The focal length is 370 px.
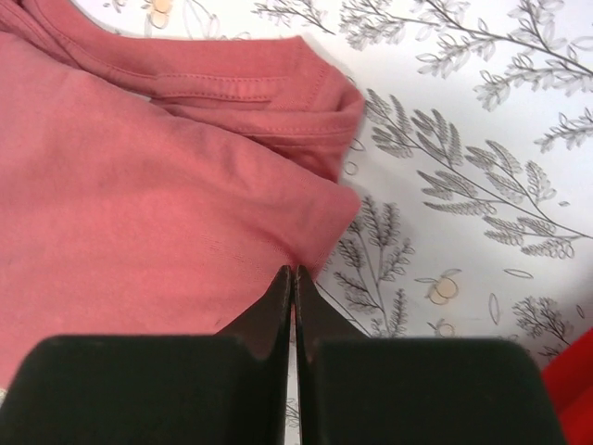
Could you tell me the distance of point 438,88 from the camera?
15.1cm

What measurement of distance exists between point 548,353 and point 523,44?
0.128 metres

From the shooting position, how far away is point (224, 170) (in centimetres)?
15.9

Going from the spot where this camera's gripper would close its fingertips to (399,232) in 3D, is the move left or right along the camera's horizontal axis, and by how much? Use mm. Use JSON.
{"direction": "right", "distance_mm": 48}

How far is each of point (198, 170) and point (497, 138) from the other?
12.7 centimetres

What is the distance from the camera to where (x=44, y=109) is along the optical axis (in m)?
0.181

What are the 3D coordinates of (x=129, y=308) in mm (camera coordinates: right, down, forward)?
(-90, 44, 194)

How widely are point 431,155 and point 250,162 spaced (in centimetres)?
7.8

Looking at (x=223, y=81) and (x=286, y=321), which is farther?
(x=223, y=81)

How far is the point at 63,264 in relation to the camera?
19.9cm

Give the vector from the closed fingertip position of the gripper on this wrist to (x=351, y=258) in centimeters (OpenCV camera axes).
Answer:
(2.7, -0.4, 2.4)

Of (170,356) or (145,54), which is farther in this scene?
(145,54)

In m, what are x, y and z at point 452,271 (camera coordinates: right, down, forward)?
(0.069, 0.020, 0.161)

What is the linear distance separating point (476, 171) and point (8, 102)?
0.761 feet

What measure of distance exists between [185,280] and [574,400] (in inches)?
6.49

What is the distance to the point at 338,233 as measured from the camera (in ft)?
0.516

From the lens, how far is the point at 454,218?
0.157m

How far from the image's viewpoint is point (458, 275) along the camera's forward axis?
0.527 feet

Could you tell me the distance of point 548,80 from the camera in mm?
139

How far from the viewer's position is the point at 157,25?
0.181 m

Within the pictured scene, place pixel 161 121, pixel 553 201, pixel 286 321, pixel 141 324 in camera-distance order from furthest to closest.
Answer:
1. pixel 141 324
2. pixel 161 121
3. pixel 553 201
4. pixel 286 321

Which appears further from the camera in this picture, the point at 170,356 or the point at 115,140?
the point at 115,140

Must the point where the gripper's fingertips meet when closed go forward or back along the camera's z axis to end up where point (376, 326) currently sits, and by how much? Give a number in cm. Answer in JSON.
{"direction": "forward", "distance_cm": 2.6}

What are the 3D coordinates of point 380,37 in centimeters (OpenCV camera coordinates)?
(3.6, -8.0, 15.4)

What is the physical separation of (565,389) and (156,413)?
151 mm

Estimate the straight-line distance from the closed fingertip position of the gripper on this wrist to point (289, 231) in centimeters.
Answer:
2.2

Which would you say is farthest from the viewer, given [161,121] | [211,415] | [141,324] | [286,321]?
[141,324]
